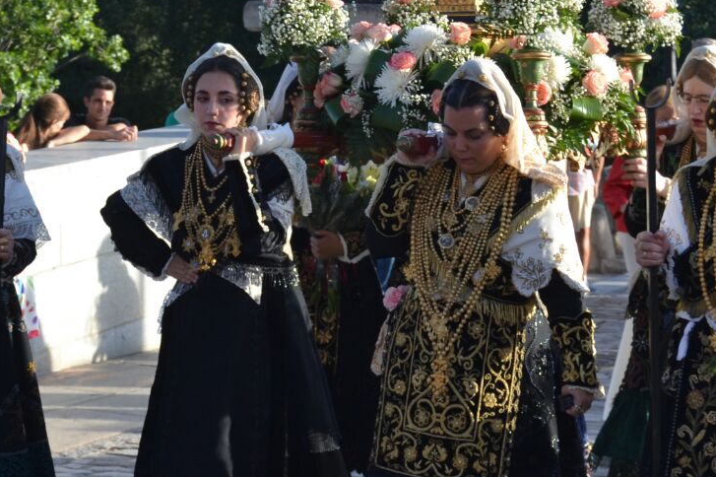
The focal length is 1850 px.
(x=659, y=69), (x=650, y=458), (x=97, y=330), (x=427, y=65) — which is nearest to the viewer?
(x=650, y=458)

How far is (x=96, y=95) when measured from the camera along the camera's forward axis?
12415 millimetres

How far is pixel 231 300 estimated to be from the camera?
19.7 feet

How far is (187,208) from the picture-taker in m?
6.09

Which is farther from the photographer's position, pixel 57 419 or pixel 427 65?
pixel 57 419

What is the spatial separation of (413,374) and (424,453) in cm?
25

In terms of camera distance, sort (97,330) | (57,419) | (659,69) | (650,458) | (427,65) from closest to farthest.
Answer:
1. (650,458)
2. (427,65)
3. (57,419)
4. (97,330)
5. (659,69)

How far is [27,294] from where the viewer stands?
27.0 feet

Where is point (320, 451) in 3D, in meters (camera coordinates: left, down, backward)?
(0.12, 0.70, -6.07)

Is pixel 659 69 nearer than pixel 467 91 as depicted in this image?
No

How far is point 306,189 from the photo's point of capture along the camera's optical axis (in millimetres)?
6219

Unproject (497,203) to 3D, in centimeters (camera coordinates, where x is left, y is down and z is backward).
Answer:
(-42, -11, -565)

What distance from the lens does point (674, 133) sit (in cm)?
724

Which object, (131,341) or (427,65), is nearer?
(427,65)

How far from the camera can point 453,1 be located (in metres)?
7.91

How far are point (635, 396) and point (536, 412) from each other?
1.51 m

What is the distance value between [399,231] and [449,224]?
19cm

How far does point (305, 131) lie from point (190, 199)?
1.04m

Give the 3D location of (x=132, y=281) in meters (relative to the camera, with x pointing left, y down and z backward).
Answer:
(1.38, 0.26, -11.28)

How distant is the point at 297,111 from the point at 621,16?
4.51 feet

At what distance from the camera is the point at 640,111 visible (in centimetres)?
717

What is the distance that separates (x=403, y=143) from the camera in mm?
6013

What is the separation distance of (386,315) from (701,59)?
4.93 feet
